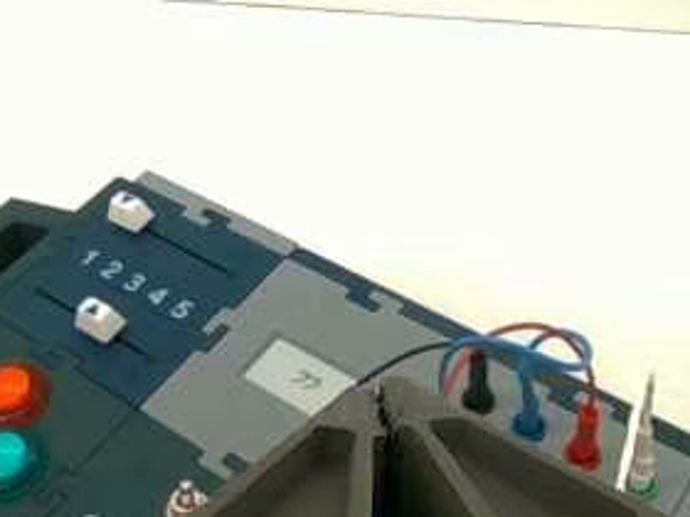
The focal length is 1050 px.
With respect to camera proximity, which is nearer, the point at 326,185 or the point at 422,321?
the point at 422,321

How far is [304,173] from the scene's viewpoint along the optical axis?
2.103ft

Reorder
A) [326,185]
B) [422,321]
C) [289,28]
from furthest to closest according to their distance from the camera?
[289,28], [326,185], [422,321]

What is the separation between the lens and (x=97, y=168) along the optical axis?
0.662 m

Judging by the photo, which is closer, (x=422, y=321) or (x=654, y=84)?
(x=422, y=321)

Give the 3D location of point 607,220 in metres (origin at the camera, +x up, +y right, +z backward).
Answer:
(0.022, 0.146, -0.589)

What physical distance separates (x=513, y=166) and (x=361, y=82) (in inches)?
5.09

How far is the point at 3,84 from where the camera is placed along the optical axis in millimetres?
733

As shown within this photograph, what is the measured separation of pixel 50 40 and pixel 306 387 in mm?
452

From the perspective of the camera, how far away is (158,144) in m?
0.671

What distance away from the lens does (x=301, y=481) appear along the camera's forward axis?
10.2cm

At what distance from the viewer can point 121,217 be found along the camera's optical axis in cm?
49.3

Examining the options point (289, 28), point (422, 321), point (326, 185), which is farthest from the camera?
point (289, 28)

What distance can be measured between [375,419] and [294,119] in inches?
22.19

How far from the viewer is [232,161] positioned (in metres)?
0.655

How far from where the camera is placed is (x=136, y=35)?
0.759m

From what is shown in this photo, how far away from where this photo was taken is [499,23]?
2.384 ft

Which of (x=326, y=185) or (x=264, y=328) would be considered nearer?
(x=264, y=328)

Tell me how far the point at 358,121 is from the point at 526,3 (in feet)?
0.504

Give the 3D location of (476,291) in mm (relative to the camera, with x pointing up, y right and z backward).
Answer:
(-17, 70, -564)

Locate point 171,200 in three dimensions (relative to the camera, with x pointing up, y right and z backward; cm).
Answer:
(2.8, -8.5, -50.6)

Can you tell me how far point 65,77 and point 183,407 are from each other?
0.385 metres

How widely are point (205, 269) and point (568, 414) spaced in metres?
0.174
